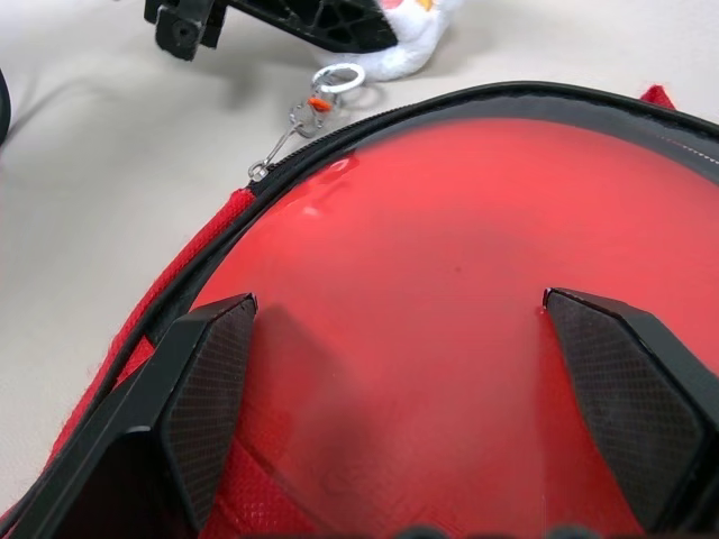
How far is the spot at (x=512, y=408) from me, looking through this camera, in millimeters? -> The spot at (x=512, y=408) sits about 92 millimeters away.
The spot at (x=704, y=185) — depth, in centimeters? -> The spot at (x=704, y=185) sits about 12 centimeters away.
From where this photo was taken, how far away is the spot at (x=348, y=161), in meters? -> I'd estimate 0.14 meters.
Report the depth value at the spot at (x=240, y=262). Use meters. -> 0.12 meters, roughly.
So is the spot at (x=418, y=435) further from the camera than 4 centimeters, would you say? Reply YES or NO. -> YES.
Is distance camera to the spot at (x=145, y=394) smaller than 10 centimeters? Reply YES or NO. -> YES.
